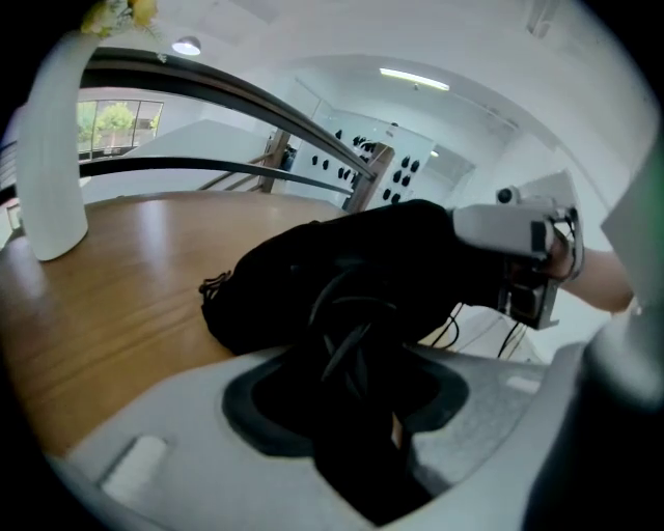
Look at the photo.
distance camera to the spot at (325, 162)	3.101 meters.
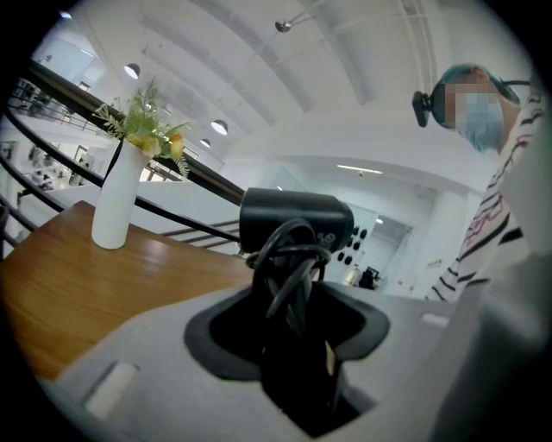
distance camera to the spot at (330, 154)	1.804 meters.
